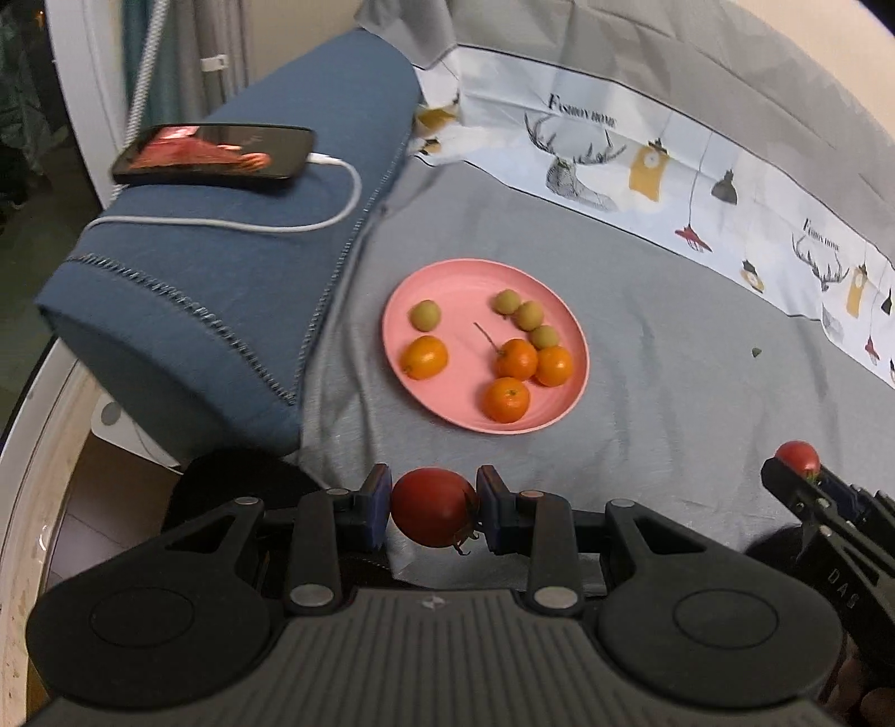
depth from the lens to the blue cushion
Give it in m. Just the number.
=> 0.205
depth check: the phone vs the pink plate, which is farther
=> pink plate
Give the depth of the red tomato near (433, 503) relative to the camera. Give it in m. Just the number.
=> 0.130
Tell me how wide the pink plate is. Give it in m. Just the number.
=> 0.200
